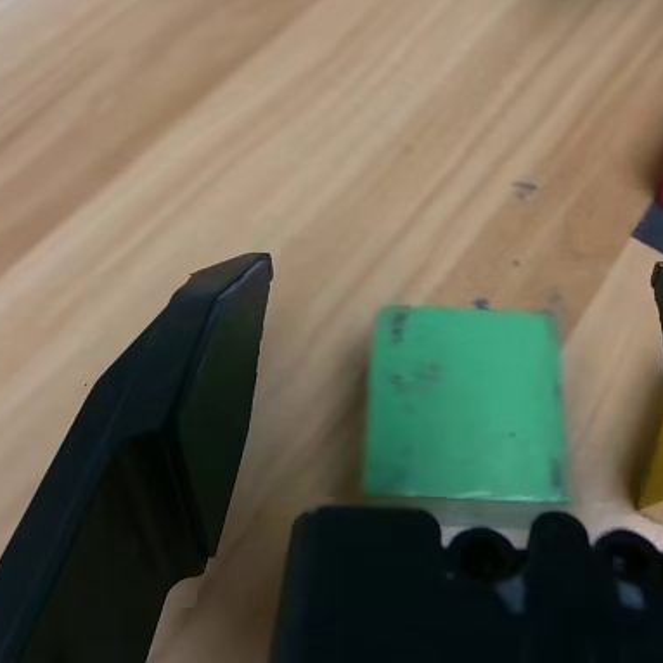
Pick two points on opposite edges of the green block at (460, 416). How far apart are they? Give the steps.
Physical size ≈ 3.9 cm
Opposite edges: (366, 410), (565, 423)
Size in pixels = √((565 - 366)² + (423 - 410)²) = 199 px
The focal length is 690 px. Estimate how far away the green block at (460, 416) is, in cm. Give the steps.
Depth = focal length × physical size / size in pixels = 690 × 3.9 / 199 = 13.5 cm
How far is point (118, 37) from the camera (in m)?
0.232
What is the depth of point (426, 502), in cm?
12.8
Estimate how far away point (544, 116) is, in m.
0.225
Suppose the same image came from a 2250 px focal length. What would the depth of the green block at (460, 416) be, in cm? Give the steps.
Depth = focal length × physical size / size in pixels = 2250 × 3.9 / 199 = 44.1 cm
